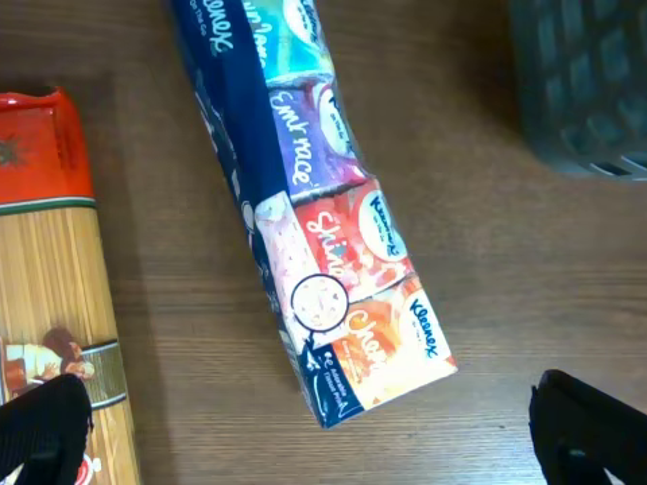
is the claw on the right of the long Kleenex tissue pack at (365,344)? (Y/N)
N

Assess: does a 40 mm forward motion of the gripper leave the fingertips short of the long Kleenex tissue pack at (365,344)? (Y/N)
Y

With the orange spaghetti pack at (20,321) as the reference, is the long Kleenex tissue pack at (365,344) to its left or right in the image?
right

